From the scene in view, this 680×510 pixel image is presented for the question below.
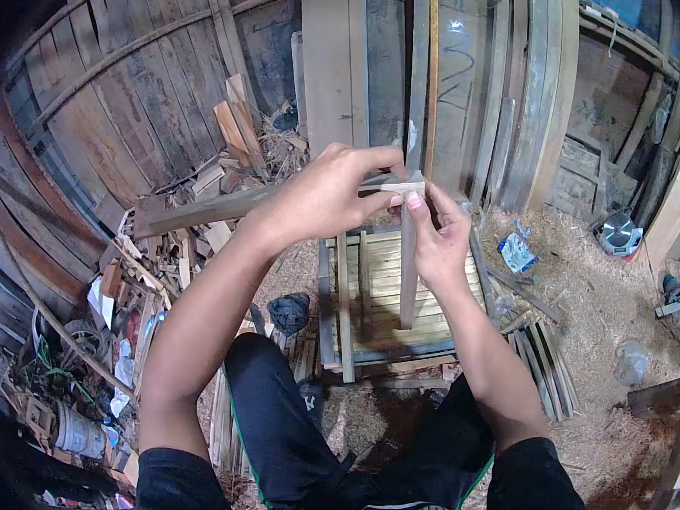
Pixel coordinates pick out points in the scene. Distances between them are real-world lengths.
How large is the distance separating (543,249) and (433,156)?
631 millimetres

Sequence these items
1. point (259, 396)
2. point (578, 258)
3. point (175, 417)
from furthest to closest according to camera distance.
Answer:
point (578, 258)
point (259, 396)
point (175, 417)

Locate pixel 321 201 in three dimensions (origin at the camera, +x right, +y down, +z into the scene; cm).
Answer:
(-1.6, -4.5, 22.1)

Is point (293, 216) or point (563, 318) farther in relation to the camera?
point (563, 318)

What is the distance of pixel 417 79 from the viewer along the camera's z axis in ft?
2.792

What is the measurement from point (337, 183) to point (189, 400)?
25.5cm

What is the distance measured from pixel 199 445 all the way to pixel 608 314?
1298 mm

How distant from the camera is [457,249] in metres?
0.276

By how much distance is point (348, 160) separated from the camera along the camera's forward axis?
21.5cm

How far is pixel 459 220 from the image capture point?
10.90 inches

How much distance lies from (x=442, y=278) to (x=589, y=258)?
1.073 meters

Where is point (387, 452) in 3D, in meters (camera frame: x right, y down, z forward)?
(0.136, 0.616, 0.651)

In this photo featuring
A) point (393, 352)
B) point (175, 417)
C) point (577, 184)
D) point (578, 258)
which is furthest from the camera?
point (577, 184)

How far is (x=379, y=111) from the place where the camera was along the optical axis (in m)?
1.028

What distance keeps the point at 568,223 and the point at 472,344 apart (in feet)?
3.682

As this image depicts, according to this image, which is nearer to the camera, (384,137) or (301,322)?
(301,322)

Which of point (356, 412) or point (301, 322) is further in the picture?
point (301, 322)

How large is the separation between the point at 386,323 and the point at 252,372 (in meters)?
0.298

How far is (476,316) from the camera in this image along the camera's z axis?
28.6 centimetres

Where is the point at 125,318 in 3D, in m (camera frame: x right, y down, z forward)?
(-1.225, 0.337, 1.101)

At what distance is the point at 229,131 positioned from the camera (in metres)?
1.408

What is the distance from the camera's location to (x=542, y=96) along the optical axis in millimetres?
660

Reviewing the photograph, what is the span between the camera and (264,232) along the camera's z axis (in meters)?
0.222
